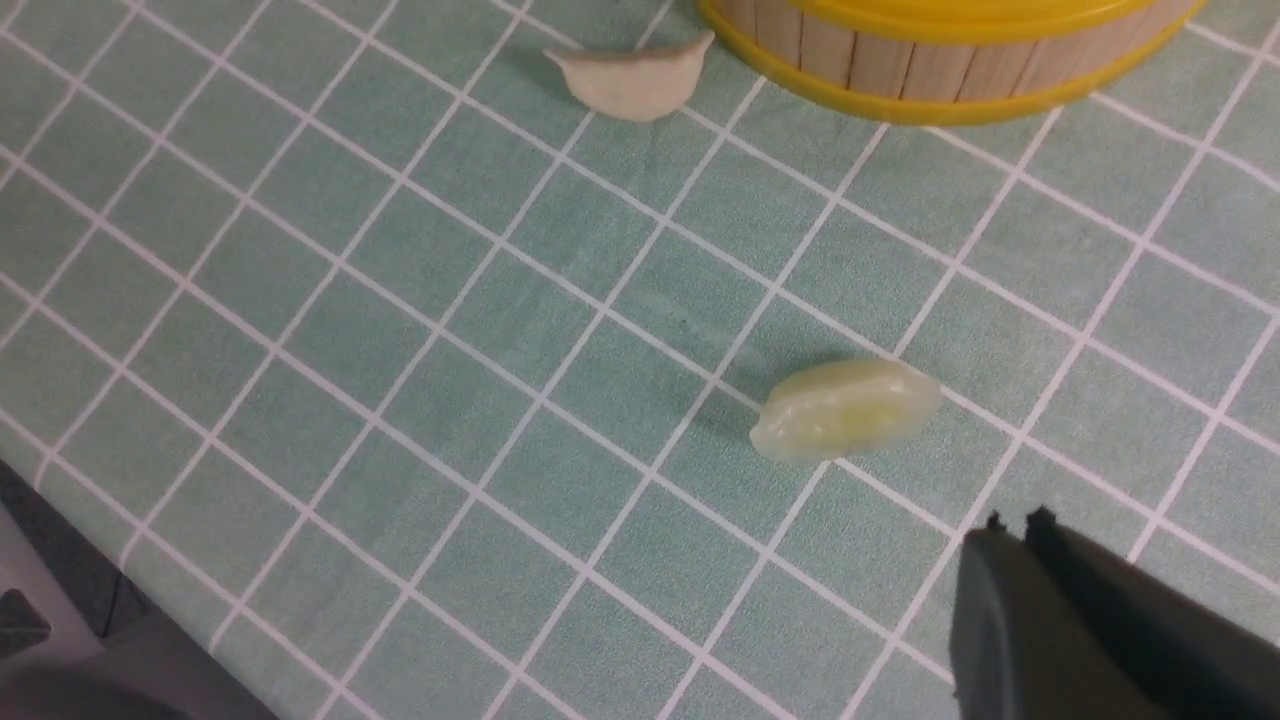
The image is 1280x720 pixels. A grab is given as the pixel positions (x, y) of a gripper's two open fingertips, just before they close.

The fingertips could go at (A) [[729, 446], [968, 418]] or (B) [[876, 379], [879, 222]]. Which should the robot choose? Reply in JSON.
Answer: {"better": "A", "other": "finger_hits_object"}

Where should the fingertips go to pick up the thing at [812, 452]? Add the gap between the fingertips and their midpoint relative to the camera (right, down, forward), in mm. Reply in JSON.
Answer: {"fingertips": [[826, 337], [859, 487]], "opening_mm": 52, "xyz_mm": [62, 12, 306]}

